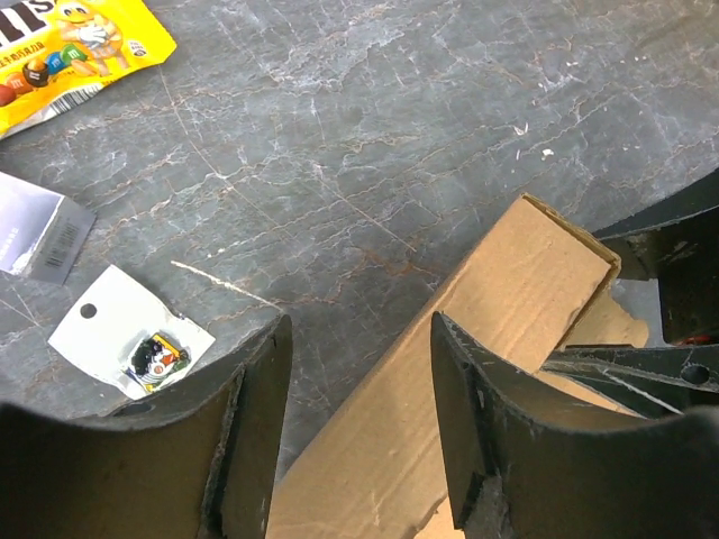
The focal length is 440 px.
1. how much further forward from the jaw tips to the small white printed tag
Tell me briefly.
40 mm ahead.
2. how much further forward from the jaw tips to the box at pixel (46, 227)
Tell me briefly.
68 mm ahead.
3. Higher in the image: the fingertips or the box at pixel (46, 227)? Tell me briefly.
The box at pixel (46, 227) is higher in the image.
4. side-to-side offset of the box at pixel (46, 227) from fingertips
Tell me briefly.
Just about 148 mm to the left.
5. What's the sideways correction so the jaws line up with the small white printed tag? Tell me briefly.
Maybe 126 mm to the left.
